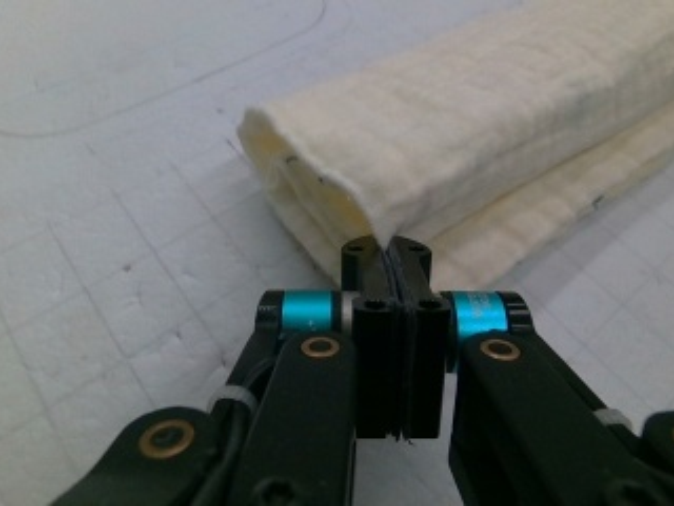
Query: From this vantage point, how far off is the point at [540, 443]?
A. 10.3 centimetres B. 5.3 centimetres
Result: B. 5.3 centimetres
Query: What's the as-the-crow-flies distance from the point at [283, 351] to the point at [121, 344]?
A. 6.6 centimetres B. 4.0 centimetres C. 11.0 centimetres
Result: A. 6.6 centimetres
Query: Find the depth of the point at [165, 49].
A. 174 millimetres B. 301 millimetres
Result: A. 174 millimetres
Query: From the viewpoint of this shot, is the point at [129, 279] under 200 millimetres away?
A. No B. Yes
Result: B. Yes
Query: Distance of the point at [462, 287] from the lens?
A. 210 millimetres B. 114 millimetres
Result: B. 114 millimetres
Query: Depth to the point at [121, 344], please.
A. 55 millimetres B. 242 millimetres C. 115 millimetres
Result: C. 115 millimetres
